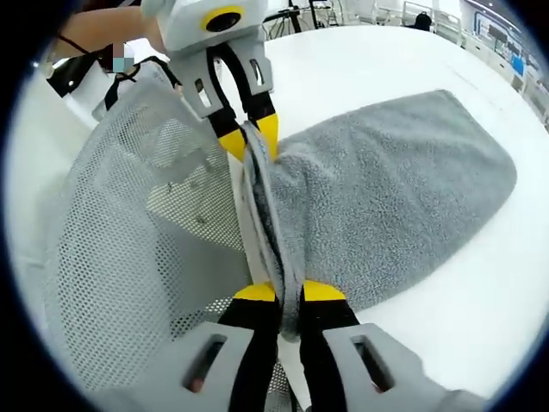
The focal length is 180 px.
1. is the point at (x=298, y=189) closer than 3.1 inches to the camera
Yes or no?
no
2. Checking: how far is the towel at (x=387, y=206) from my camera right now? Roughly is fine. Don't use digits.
five inches
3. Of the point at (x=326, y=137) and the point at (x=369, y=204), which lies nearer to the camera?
the point at (x=369, y=204)
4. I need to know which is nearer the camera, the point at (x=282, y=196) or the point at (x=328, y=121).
the point at (x=282, y=196)
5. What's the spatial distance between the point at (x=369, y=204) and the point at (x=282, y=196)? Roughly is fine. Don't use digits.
three inches
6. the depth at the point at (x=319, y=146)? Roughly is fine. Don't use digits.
seven inches
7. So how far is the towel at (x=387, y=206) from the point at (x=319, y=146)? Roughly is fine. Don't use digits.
four inches
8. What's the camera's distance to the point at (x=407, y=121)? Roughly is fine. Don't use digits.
six inches
